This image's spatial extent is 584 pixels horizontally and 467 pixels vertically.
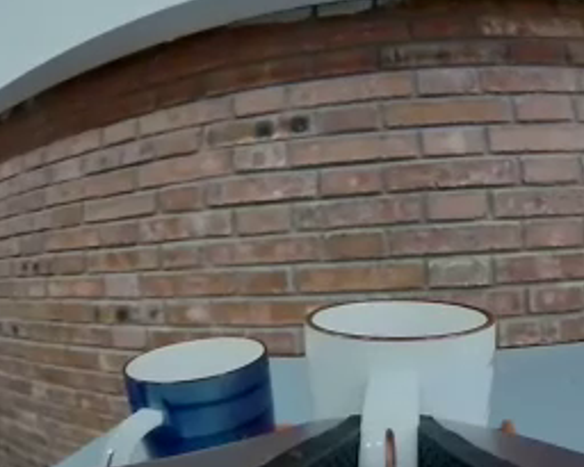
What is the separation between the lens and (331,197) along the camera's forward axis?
62.1 cm

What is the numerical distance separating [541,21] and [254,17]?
554 millimetres

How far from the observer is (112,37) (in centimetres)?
67.5

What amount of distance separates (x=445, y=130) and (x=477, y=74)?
12.7 centimetres

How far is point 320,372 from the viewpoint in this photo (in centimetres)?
11.9

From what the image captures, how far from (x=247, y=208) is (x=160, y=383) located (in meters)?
0.541

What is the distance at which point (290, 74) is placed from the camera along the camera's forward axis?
655 mm

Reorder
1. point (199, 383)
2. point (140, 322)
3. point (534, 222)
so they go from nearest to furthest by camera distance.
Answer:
point (199, 383), point (534, 222), point (140, 322)

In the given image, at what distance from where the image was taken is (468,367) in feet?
0.337

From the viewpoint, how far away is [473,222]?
0.533 meters

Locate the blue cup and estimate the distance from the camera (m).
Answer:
(199, 388), 0.148 m

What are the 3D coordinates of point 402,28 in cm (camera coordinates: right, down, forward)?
(18.9, -39.4, 58.1)

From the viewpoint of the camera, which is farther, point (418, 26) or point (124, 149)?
point (124, 149)

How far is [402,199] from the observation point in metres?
0.576

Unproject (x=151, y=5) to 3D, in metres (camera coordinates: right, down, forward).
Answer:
(-0.286, -0.430, 0.613)

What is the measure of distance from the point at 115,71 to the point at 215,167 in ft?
1.331

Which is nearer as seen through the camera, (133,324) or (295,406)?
(295,406)

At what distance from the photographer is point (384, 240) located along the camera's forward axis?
1.923 feet
